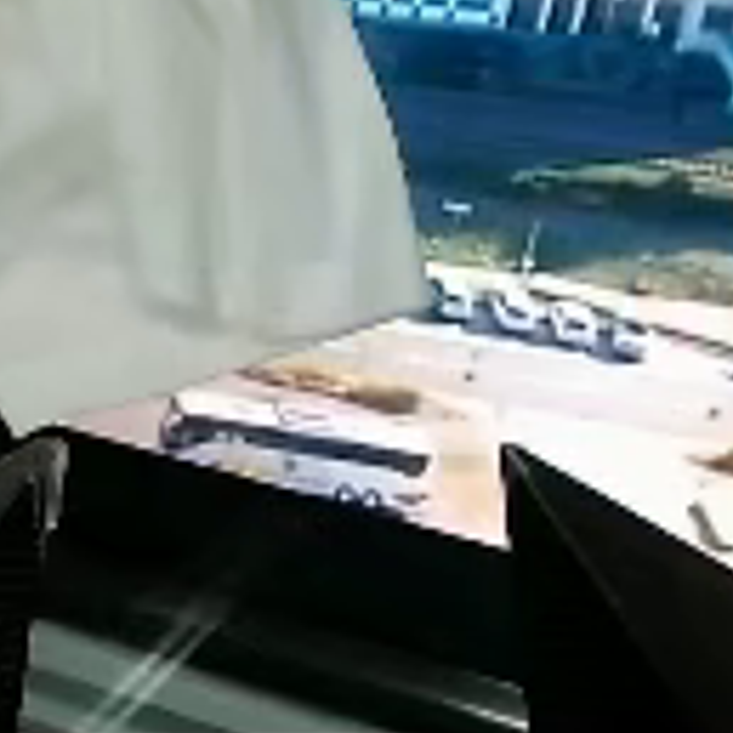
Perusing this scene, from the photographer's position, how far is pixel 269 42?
0.339 meters

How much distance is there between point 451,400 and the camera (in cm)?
35.2

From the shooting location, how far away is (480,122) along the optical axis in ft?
1.128

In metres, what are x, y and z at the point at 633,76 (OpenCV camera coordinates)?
(0.067, -0.073, 0.331)

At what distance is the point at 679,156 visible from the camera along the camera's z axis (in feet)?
1.085

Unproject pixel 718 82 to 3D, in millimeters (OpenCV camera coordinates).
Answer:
(86, -70, 325)

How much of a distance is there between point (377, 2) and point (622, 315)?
0.344 ft

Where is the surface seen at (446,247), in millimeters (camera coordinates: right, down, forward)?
(21, -32, 351)

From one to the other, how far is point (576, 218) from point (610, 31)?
0.156 ft

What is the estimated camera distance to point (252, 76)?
1.119 feet

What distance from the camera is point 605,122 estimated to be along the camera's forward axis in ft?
1.099

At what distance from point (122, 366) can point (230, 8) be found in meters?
0.103

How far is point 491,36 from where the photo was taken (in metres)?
0.339

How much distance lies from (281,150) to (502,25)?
66 mm

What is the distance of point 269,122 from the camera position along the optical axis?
34.3cm

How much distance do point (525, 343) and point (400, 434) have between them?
42mm

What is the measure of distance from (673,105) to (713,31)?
20 mm

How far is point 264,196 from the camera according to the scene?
0.346m
